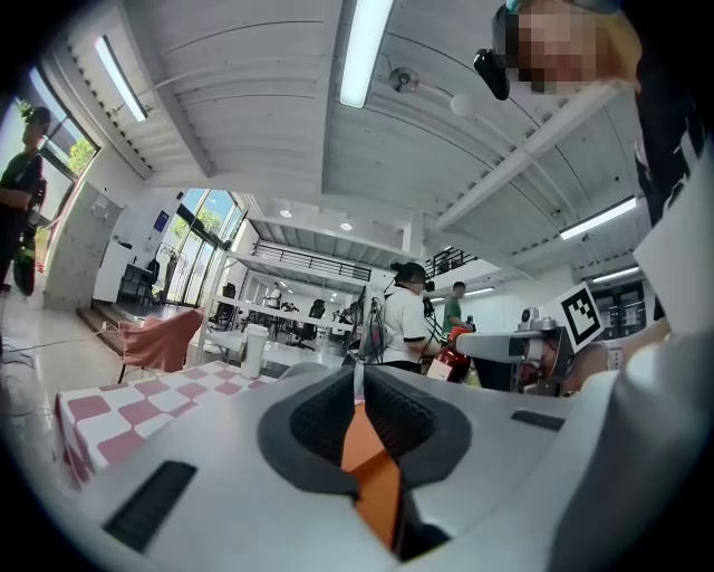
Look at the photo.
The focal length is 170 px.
nearer of the point at [441, 143] and the point at [507, 218]:
The point at [441, 143]
nearest pick (the point at [213, 234], the point at [310, 247]):
The point at [310, 247]
the point at [216, 178] distance to camera:
1.96 metres
the point at [409, 248] depth:
2.28 metres
depth of the point at [247, 183]:
2.08 metres
distance between the point at [310, 247] and the point at [441, 143]:
1.90 metres
